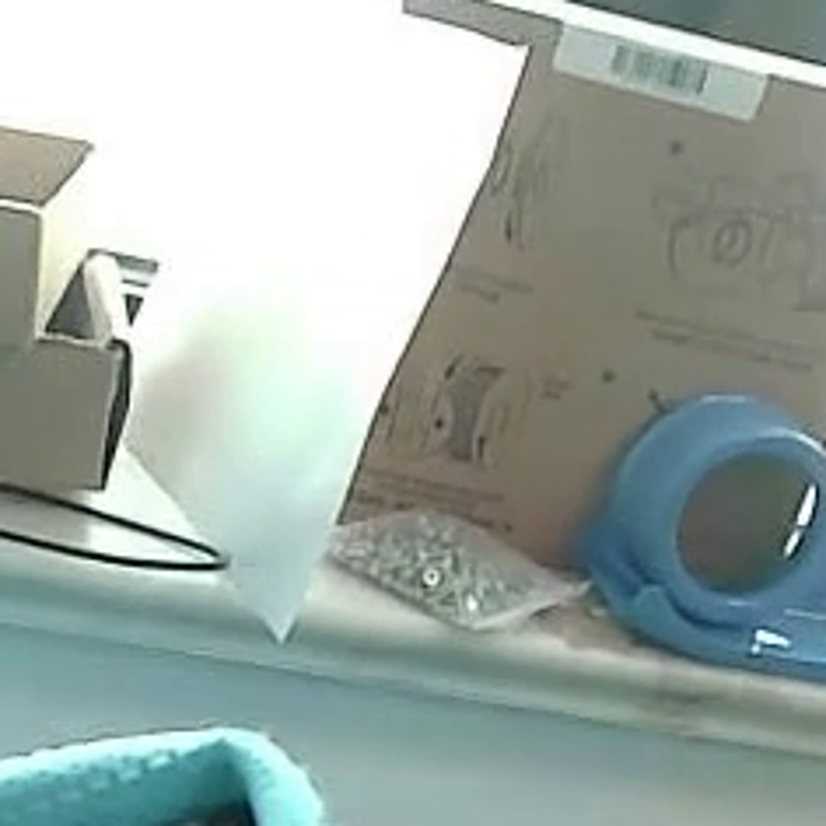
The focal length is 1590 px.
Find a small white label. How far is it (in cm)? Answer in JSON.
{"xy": [673, 78], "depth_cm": 58.8}
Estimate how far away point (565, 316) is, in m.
0.62
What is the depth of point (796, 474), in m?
0.61
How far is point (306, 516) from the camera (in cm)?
51.9
